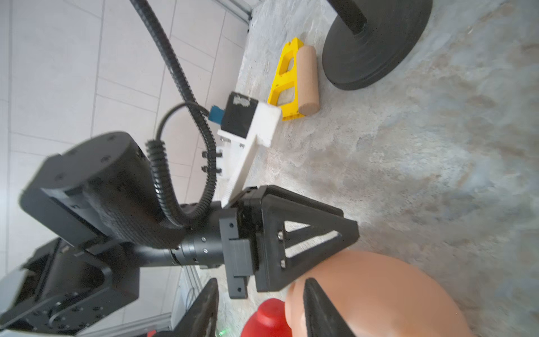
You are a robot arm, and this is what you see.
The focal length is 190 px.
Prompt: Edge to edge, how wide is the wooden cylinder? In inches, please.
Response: 1.1 in

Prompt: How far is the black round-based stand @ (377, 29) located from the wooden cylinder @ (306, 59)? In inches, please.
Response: 3.7 in

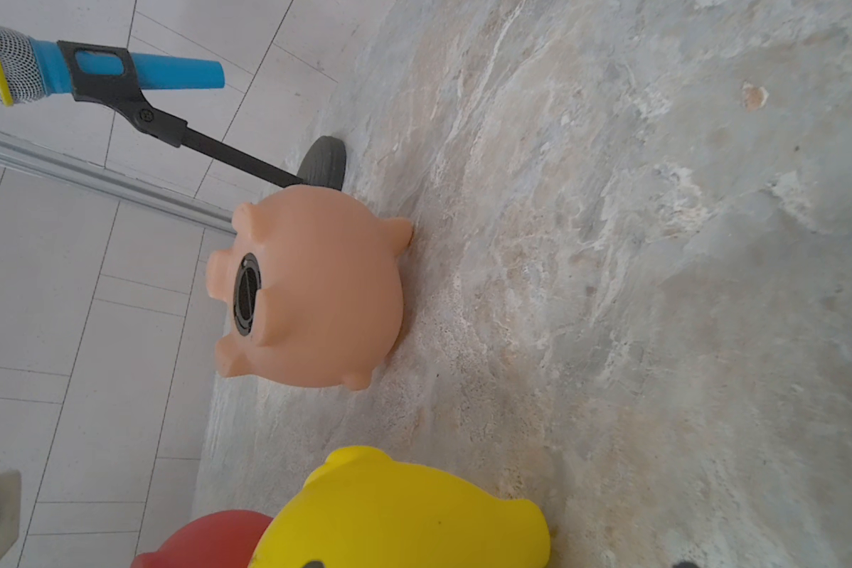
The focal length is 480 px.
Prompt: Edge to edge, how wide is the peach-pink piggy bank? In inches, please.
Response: 4.7 in

